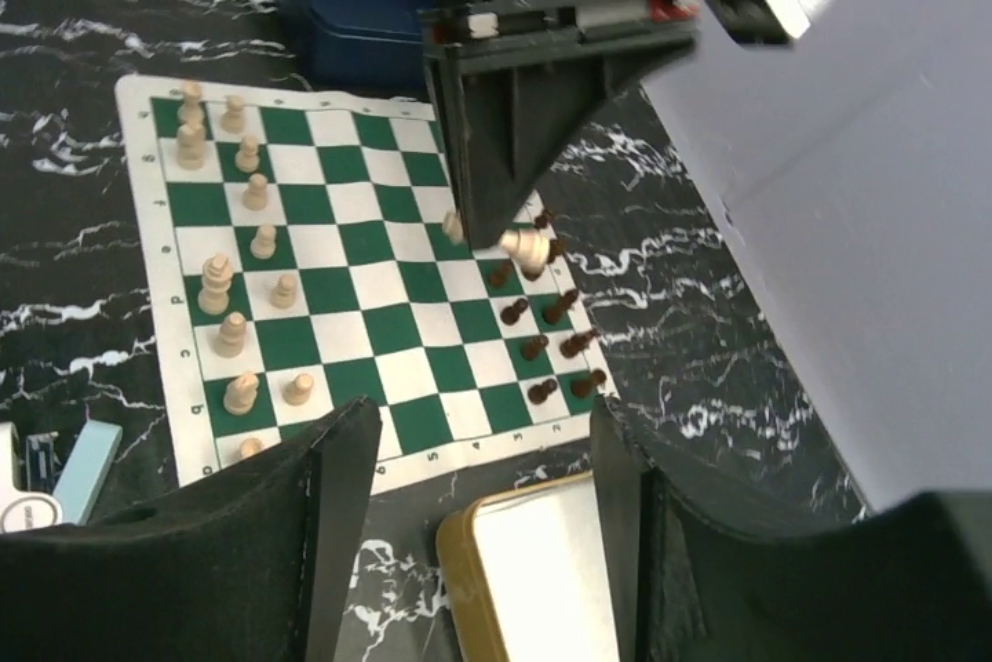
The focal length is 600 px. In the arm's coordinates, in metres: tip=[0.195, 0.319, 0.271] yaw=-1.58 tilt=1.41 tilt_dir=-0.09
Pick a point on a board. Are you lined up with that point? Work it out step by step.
Board: at (391, 330)
Where the gripper would land if lowered straight down: (295, 563)
Offset right in the picture ≈ 0.042 m
Offset up in the picture ≈ 0.164 m
Picture right, in the arm's axes = (cos(yaw), sin(yaw)) = (cos(-1.58), sin(-1.58)) = (-0.009, -1.000)
Picture up, in the arm's axes = (-sin(yaw), cos(yaw)) = (1.000, -0.009)
Move = offset right × picture right + offset up × picture up = 0.042 × (-0.009, -1.000) + 0.164 × (1.000, -0.009) = (0.164, -0.043) m
Goal = tip + move = (0.195, 0.319) + (0.164, -0.043) = (0.359, 0.276) m
Distance to move = √(0.164² + (-0.043)²) = 0.170 m
Lined up (within 0.02 m)? 0.170 ≥ 0.02, so no
